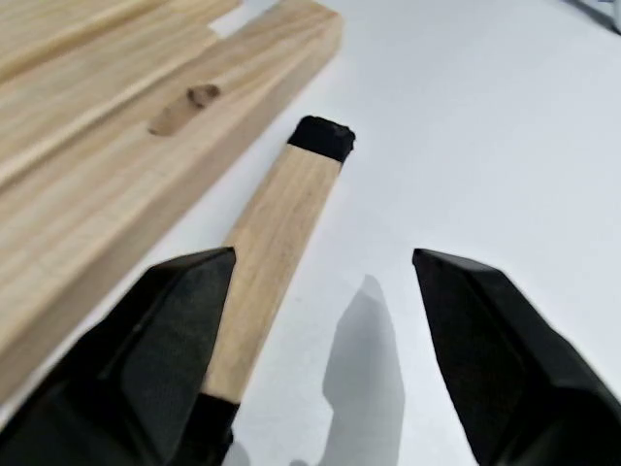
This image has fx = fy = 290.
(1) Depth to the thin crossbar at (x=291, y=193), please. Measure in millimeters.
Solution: 123
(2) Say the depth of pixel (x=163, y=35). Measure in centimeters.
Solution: 15.8
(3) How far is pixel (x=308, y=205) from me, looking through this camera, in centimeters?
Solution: 12.2
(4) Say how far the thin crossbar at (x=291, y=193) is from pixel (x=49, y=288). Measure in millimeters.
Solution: 86
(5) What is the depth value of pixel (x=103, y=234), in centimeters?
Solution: 9.9
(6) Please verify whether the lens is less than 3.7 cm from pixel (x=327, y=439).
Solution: no
